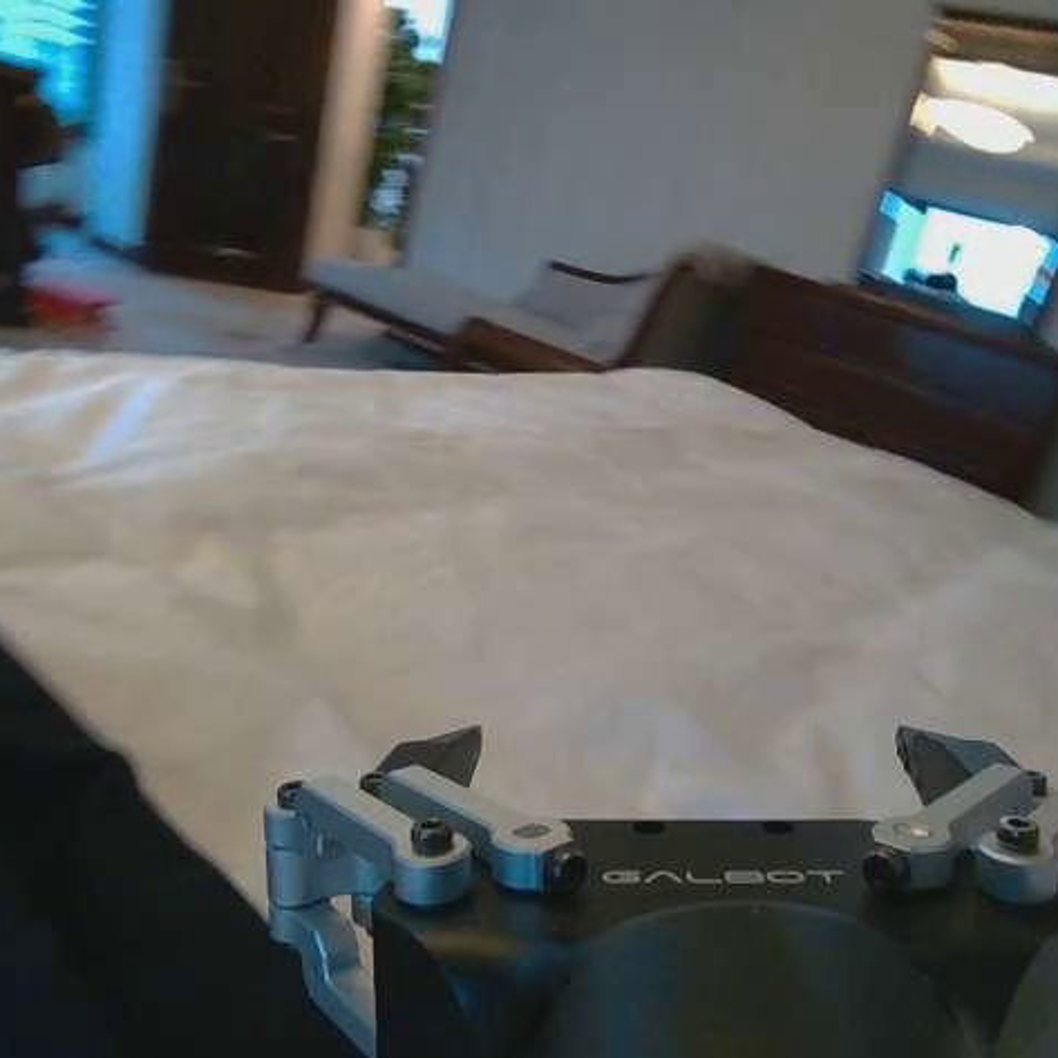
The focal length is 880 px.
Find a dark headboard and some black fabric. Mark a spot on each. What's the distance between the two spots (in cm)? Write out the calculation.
Dark headboard: at (895, 379), depth ≈ 286.5 cm
Black fabric: at (106, 951), depth ≈ 23.6 cm
Offset in the image plane ≈ 115.8 cm
Depth offset = 286.5 - 23.6 = 262.9 cm
Distance = √(offset in the image plane² + depth offset²) = √(115.8² + 262.9²) = 287.3 cm
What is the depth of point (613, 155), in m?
3.794
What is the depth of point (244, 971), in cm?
24.4
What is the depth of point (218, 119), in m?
4.280
